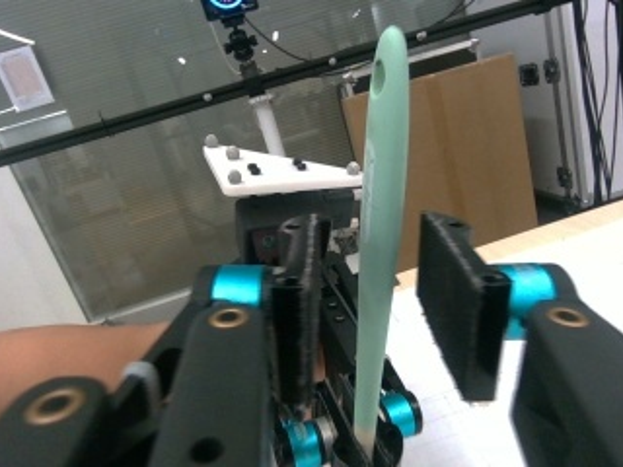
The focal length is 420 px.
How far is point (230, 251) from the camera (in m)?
2.572
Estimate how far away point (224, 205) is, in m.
2.506
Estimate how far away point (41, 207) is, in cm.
236.9
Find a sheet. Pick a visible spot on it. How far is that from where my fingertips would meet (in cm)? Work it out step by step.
Where the fingertips would meet: pixel (360, 257), depth ≈ 11.2 cm
Sheet: pixel (20, 78), depth ≈ 220.5 cm
Forward = object depth - fingertip depth = 220.5 - 11.2 = 209.3 cm
Right of the fingertips ≈ -161.8 cm
Down from the fingertips ≈ -81.8 cm
Total distance = √(forward² + right² + down²) = √(209.3² + (-161.8)² + (-81.8)²) = 276.9 cm
